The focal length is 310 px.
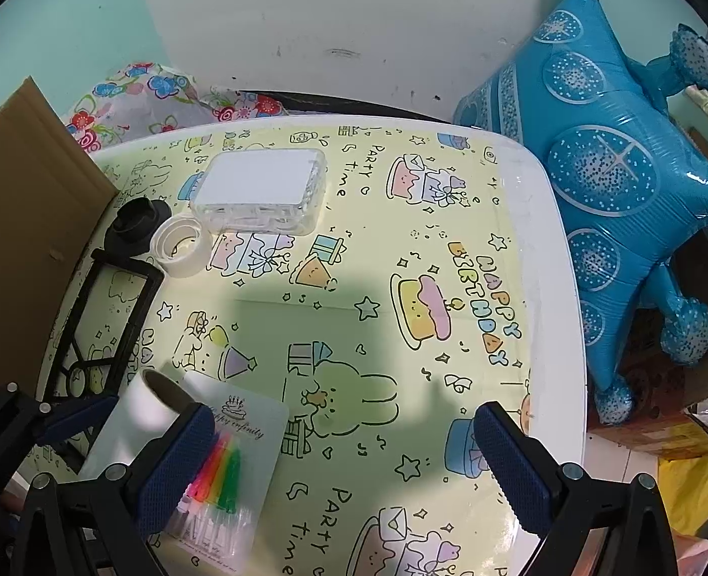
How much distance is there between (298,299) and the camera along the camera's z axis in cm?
17.5

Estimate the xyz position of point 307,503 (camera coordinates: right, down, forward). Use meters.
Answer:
(-0.022, 0.108, 0.127)

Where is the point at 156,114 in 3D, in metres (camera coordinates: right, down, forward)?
(-0.399, -0.371, 0.465)

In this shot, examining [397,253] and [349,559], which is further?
[397,253]

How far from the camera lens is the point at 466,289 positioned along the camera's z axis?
175 millimetres

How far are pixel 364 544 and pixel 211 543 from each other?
0.281 ft

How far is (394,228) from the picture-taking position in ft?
0.64

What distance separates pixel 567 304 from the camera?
16.9 cm

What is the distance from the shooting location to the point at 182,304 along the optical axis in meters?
0.17

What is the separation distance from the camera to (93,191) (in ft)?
0.63

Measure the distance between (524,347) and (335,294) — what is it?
11.7 cm

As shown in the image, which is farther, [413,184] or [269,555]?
[413,184]

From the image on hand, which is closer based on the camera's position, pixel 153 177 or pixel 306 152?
pixel 306 152

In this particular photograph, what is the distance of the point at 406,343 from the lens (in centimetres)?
16.3

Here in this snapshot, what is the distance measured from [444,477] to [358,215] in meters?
0.17

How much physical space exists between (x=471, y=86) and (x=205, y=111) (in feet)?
1.71

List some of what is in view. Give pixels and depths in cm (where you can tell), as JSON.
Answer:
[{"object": "small tape roll", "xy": [181, 248], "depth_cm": 19.4}, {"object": "clear plastic box", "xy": [262, 193]}, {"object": "blue foil balloon", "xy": [608, 183]}, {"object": "party-print tablecloth", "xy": [447, 253], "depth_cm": 18.6}]

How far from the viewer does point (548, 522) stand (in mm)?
47
